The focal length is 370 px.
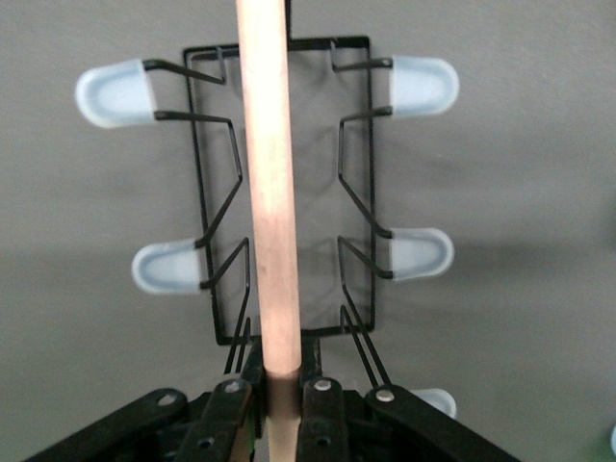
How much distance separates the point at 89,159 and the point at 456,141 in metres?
0.284

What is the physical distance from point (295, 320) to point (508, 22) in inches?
10.88

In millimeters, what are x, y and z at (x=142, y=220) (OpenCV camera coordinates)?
(-134, -11, 296)

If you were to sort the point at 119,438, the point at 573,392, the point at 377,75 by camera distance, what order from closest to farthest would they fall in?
the point at 119,438 → the point at 377,75 → the point at 573,392

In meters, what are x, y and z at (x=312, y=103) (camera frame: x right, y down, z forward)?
(0.001, -0.098, 0.278)

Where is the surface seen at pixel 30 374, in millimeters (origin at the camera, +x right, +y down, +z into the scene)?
(-245, 122, 322)

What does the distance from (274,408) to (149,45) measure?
262 millimetres

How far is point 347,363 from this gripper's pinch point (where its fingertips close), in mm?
176

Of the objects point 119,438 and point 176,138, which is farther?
point 176,138

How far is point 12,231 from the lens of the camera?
29.4cm

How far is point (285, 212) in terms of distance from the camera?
0.394 ft

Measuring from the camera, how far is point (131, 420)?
0.102m

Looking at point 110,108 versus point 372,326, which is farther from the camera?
point 372,326

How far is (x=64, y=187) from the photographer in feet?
0.944

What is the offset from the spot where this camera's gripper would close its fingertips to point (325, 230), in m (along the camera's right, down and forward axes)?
(0.022, -0.066, 0.136)

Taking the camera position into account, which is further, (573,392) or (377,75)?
(573,392)

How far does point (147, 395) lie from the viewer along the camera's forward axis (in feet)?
0.373

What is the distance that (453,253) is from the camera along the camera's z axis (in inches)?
12.14

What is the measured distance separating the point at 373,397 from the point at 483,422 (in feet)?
0.988

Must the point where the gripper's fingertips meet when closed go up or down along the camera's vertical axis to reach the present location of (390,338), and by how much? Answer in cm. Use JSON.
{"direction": "down", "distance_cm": 2.7}

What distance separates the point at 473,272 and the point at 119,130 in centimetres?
30.4

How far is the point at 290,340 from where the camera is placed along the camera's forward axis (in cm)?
13.0

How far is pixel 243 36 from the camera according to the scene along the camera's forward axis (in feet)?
0.355

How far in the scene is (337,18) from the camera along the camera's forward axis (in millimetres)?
266

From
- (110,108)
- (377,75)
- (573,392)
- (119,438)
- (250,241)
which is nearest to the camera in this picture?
(119,438)

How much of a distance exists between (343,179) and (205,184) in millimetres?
107

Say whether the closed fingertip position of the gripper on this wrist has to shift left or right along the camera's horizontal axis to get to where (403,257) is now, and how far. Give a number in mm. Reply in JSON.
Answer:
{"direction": "right", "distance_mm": 48}
